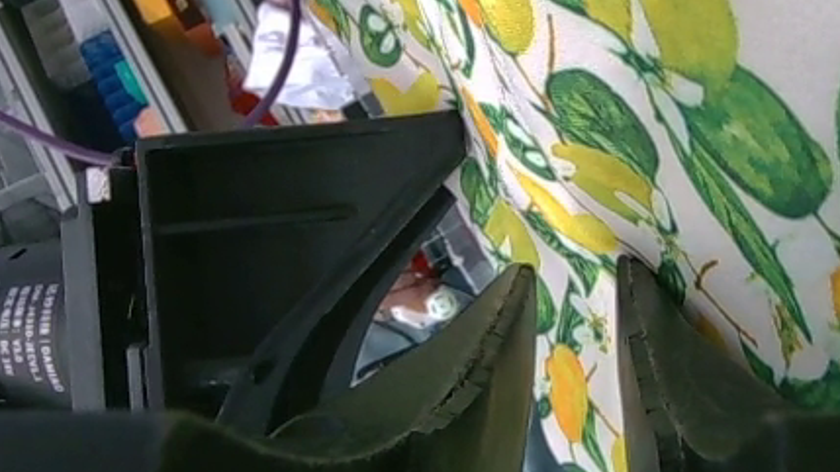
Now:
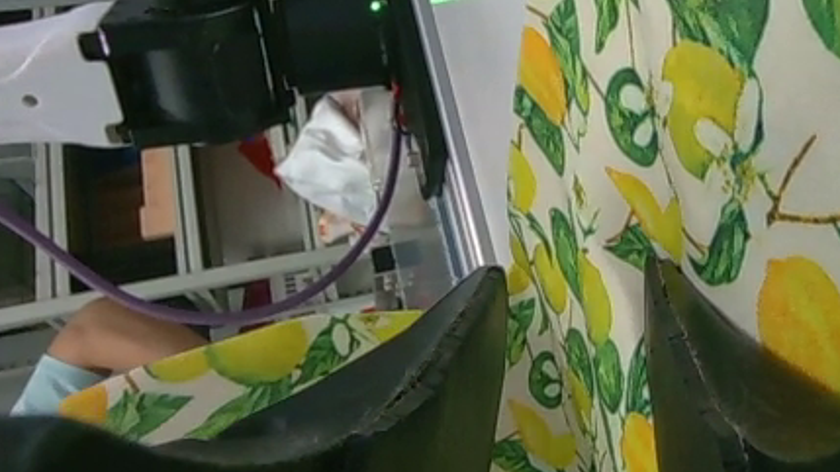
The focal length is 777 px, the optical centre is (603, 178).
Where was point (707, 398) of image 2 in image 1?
on the gripper
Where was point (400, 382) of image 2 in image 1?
on the gripper
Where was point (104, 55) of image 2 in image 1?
out of view
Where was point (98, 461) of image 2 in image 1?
on the gripper
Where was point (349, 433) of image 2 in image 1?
on the gripper
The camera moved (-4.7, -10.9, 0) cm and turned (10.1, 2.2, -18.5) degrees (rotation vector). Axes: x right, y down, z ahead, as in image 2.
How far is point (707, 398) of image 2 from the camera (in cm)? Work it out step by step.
Match in image 1: it moves with the camera, so can't triangulate
Depth by eye ≈ 8.2 cm
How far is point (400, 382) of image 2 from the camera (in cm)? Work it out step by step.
Match in image 1: it moves with the camera, so can't triangulate
Depth by eye ≈ 8.7 cm
